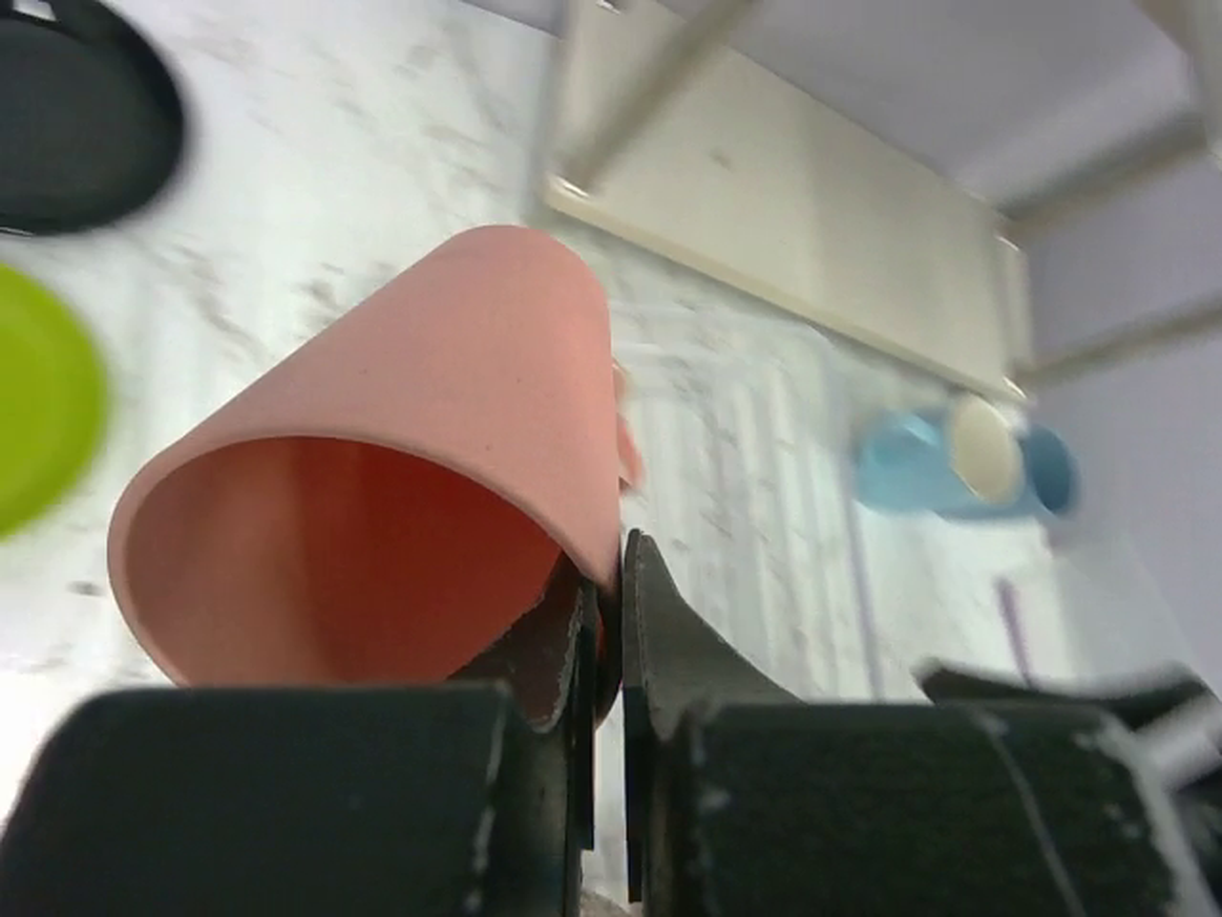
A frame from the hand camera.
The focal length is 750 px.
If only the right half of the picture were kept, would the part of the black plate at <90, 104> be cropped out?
yes

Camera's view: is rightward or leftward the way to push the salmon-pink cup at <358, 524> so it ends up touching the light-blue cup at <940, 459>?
rightward

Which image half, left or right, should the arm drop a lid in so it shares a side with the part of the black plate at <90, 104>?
left

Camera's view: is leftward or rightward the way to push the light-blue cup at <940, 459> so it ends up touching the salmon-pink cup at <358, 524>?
leftward

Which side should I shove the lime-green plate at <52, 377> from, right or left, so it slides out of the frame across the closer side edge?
right

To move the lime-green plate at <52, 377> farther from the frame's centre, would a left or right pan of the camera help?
right

